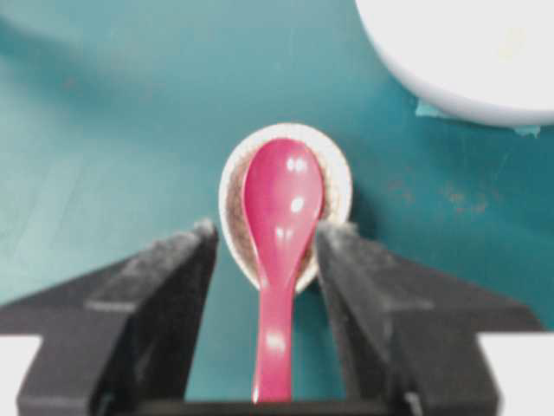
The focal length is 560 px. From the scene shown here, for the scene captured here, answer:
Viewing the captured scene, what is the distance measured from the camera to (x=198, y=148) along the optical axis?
1.025 feet

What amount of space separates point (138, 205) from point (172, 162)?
0.03m

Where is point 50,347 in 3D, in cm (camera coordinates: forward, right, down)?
(7.9, -3.1, 1.8)

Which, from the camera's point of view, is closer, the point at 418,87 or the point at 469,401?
the point at 469,401

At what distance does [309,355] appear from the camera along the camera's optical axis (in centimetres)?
25.9

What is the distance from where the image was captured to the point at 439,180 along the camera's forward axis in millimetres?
295

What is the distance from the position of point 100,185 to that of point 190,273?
19.9 cm

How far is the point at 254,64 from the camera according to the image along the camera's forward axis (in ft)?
1.10

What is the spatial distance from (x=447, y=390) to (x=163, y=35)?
31.8 centimetres

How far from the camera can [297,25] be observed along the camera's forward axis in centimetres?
34.7

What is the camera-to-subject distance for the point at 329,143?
0.901ft

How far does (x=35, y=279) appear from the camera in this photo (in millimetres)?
284

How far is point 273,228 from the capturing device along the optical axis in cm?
26.8

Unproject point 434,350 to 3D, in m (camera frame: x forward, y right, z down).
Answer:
(0.080, 0.023, 0.019)

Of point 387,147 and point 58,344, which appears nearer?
point 58,344

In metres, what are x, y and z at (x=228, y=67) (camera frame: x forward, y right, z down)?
(0.336, -0.027, -0.089)

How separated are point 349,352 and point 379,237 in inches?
6.31

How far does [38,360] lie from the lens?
78 millimetres

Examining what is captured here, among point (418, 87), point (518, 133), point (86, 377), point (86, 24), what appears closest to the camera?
point (86, 377)

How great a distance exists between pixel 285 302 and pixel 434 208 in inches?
3.93

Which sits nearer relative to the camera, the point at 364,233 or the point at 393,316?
the point at 393,316

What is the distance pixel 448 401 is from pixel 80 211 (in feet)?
0.84

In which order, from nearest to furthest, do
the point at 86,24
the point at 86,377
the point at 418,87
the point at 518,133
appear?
1. the point at 86,377
2. the point at 418,87
3. the point at 518,133
4. the point at 86,24
